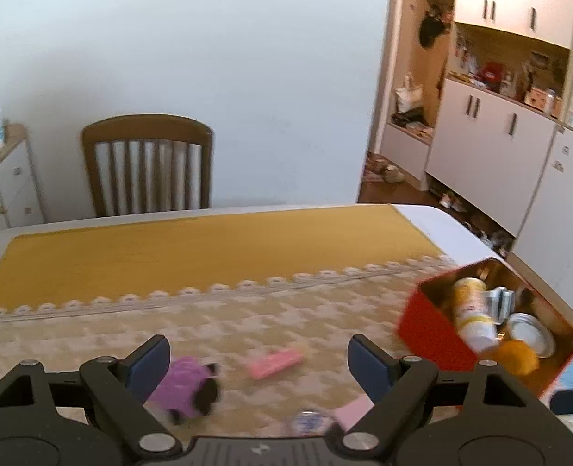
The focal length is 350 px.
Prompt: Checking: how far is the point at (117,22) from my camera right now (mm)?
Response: I'd estimate 808 mm.

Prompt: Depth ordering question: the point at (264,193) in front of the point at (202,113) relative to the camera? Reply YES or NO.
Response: NO

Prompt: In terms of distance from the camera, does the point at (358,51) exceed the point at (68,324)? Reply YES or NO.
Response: YES

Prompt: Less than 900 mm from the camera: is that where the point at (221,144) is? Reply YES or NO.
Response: NO

